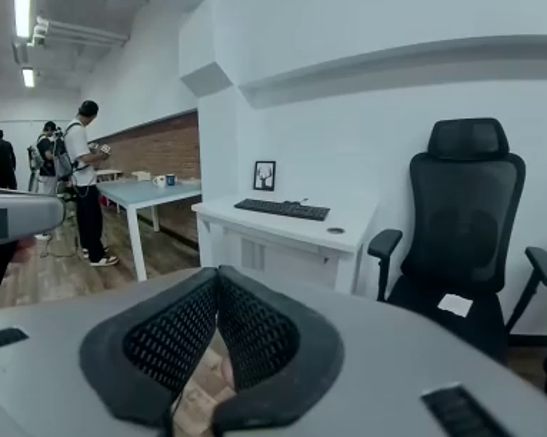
The distance between the lens and the spot at pixel (409, 286) is 99 cm.
Along the camera's viewing axis, the spot at pixel (183, 167) is 203 cm out.
The depth at the spot at pixel (76, 16) is 125 cm.
The distance from the camera to the spot at pixel (147, 54) is 174 cm.
The camera's distance to the spot at pixel (122, 137) comes out to 268 cm.
The estimated depth of the spot at pixel (242, 163) from the camera is 142 cm.
The spot at pixel (69, 52) sits 194 cm from the camera.
